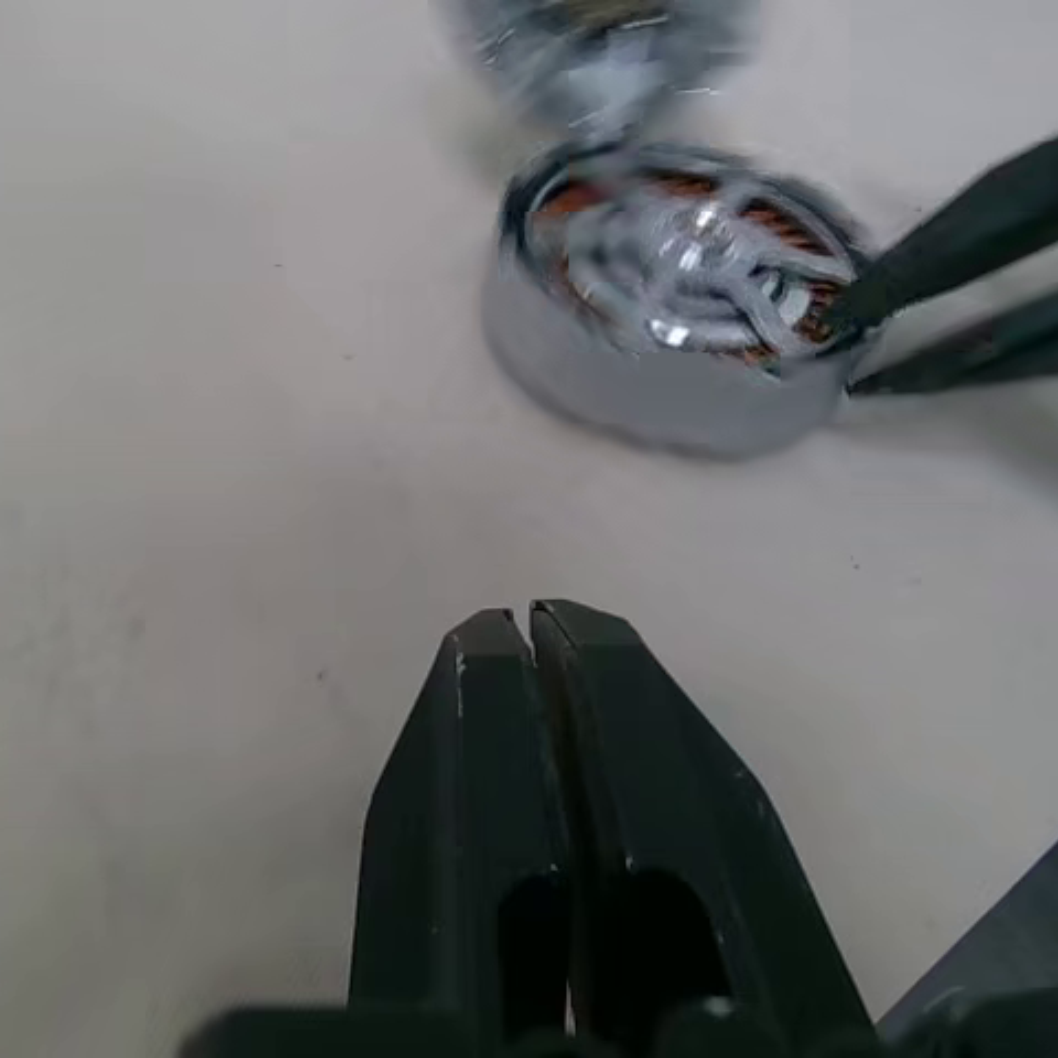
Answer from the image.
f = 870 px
What's the camera depth reading for the silver-grey round motor housing at pixel (664,281), in cm? No need to be exact. Tell me briefly. -> It's roughly 18 centimetres from the lens.
Width of the silver-grey round motor housing at pixel (664,281) greater than 10 centimetres? -> No
